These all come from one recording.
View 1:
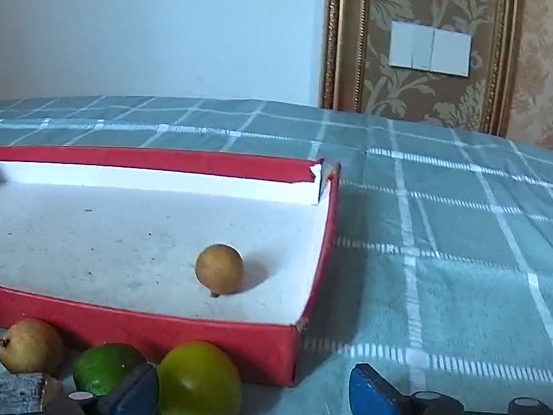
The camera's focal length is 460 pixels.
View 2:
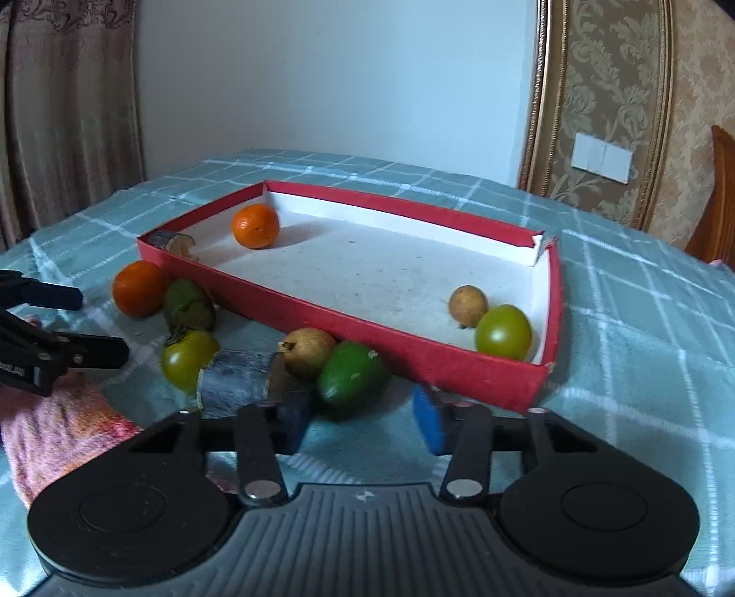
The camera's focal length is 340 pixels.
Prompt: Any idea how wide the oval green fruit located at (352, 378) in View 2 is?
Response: 0.034 meters

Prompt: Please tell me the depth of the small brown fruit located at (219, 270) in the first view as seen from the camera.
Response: 0.236 meters

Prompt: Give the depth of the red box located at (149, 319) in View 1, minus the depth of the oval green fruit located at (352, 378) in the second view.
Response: 0.038 meters

